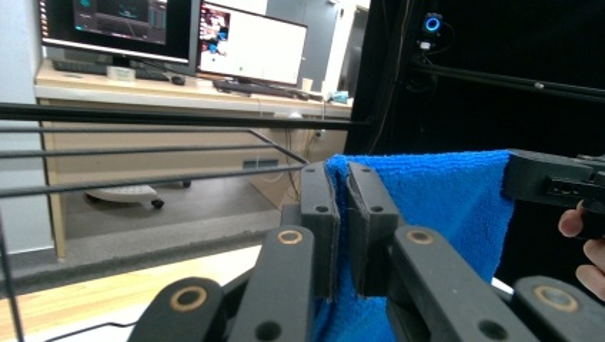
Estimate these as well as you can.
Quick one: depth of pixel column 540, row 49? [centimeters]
115.6
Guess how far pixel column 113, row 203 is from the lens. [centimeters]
173.2
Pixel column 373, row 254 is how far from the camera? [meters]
0.078
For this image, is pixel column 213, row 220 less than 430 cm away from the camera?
Yes
